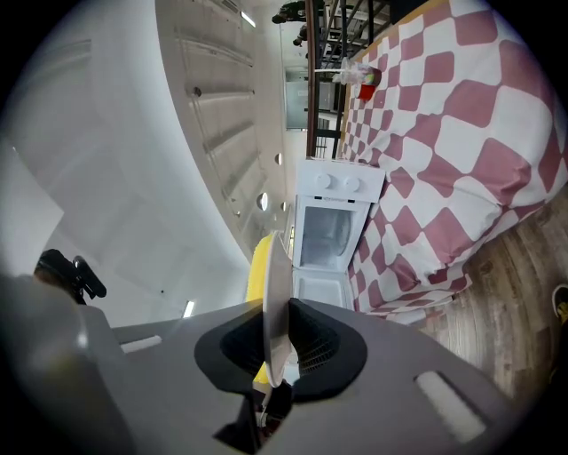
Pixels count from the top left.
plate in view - yes
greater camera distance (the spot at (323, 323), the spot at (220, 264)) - the spot at (220, 264)
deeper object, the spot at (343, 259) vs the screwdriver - no screwdriver in this image
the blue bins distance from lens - not in the image
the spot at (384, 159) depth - 0.309m
